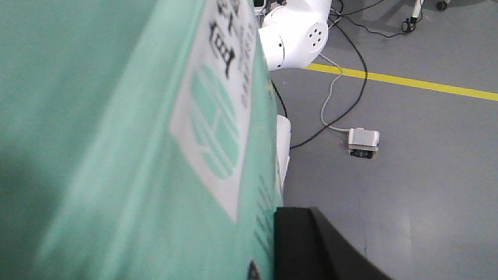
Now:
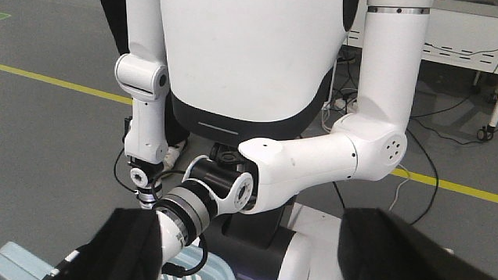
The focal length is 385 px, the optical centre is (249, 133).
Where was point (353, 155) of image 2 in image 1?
[280, 45]
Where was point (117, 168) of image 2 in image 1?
hidden
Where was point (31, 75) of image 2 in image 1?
out of view
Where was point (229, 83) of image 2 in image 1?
out of view
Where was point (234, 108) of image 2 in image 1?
hidden
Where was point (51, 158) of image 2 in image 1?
out of view
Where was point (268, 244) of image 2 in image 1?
hidden
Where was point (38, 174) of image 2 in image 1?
out of view
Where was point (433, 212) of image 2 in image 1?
[362, 102]
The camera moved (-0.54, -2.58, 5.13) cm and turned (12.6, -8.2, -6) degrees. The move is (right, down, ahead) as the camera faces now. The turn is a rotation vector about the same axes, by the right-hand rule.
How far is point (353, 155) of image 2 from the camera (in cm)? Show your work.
Match in image 1: (280, 45)
Lens distortion: small
Without the rotation = (280, 45) rotated by (-12.6, 8.2, 6) degrees = (340, 137)
Shift in y = 137 - 155 = -18 px
Pixels from centre = 137 - 133 = 4 px
Depth = (focal length * move down - pixels from centre * move ahead) / shift = (385 * (-2.58) - 4 * 5.13) / (-18) = (-993.3 - 20.52) / (-18) = -1013.82 / (-18) = 56.3 cm
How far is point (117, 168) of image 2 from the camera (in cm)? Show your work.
Match in image 1: hidden, so can't triangulate
Depth by eye ~ 180.5 cm
